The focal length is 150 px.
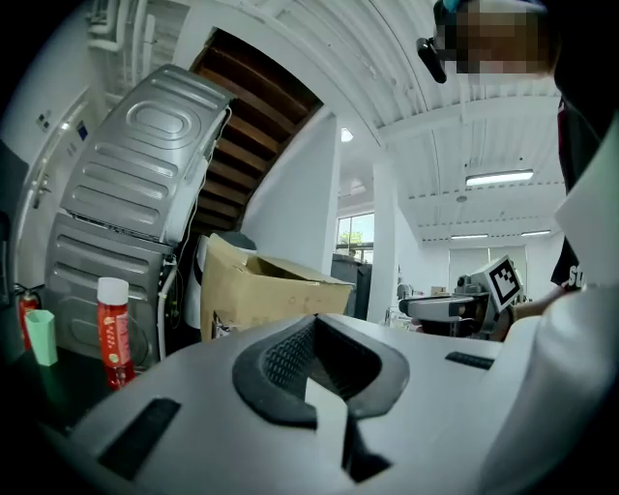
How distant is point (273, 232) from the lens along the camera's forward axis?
4.804 feet

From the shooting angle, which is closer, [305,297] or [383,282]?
[305,297]

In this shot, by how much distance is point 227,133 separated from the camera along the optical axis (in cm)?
120.4

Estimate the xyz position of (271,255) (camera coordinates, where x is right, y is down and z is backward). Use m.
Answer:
(-0.385, 0.096, -1.383)

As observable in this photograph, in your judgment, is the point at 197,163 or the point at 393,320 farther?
the point at 393,320

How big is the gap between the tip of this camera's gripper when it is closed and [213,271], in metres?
0.498

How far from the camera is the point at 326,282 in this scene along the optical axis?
549 millimetres

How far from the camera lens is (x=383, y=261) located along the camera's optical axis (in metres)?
1.470

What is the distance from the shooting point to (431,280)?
4990 mm

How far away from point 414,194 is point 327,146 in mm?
2631

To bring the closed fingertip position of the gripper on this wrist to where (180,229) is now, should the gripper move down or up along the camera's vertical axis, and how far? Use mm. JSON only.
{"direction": "up", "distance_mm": 121}

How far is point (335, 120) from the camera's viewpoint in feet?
3.950

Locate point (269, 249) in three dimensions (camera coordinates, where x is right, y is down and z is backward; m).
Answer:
(-0.419, 0.041, -1.435)

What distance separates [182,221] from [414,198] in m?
3.834

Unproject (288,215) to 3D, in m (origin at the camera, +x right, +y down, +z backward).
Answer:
(-0.207, -0.286, -1.331)

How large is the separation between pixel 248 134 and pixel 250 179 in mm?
592

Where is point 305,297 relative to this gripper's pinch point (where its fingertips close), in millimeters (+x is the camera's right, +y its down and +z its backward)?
(-28, 123, -373)

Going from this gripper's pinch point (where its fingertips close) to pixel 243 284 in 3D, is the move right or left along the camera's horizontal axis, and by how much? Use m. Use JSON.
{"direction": "left", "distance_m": 0.186}

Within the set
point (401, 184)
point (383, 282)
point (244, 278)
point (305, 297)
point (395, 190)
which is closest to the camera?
point (244, 278)

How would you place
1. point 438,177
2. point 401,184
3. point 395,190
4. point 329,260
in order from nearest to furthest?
point 329,260 → point 395,190 → point 438,177 → point 401,184

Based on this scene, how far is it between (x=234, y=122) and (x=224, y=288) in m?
1.628

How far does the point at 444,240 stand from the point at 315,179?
672.1 centimetres

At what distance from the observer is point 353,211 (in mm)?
4514

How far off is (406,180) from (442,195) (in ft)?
3.212

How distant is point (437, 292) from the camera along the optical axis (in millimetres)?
4695

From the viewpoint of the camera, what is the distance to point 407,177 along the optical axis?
2253mm

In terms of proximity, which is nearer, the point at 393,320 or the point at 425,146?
the point at 393,320
